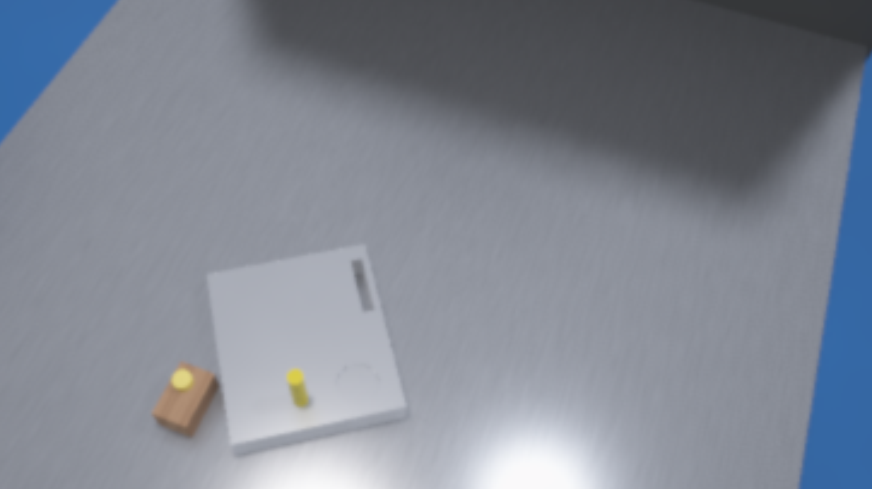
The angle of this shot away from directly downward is 32 degrees.
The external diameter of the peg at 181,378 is 2.1 cm.
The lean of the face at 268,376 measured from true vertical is 90 degrees.
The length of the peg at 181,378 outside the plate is 1.2 cm.
